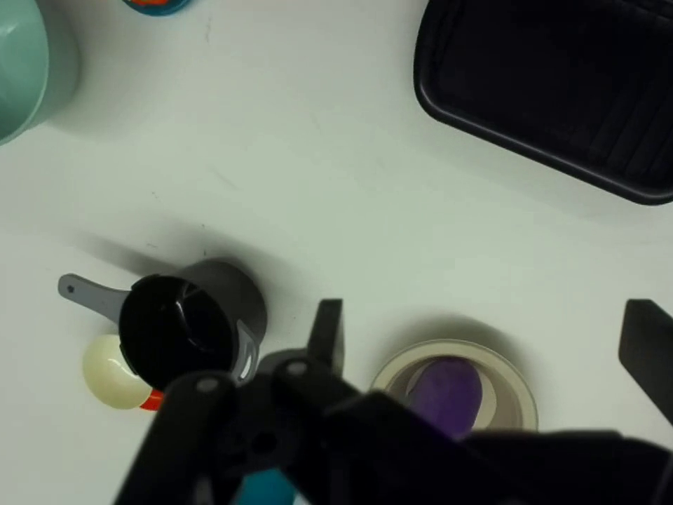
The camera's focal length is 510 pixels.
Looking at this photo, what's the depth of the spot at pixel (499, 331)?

475 millimetres

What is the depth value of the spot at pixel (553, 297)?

455 millimetres

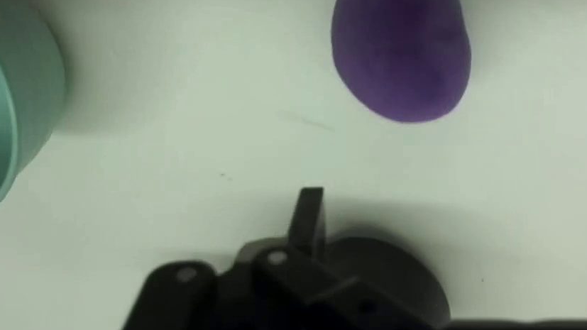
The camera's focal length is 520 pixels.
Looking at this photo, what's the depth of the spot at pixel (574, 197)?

288 millimetres

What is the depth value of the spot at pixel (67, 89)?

381 millimetres

